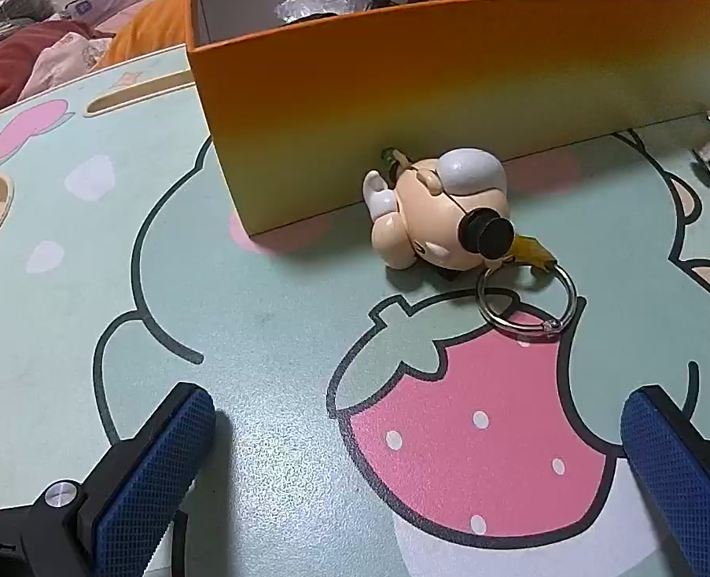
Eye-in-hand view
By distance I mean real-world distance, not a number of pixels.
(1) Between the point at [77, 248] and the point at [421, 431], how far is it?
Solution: Around 14 centimeters
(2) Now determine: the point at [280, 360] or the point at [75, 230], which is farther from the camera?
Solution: The point at [75, 230]
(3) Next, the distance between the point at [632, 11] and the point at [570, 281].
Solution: Around 10 centimeters
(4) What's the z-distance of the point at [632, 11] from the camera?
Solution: Around 12 centimeters
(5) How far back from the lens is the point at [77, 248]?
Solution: Around 16 centimeters
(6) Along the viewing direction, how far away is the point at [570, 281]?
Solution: Around 13 centimeters
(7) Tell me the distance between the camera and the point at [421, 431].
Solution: Around 11 centimeters
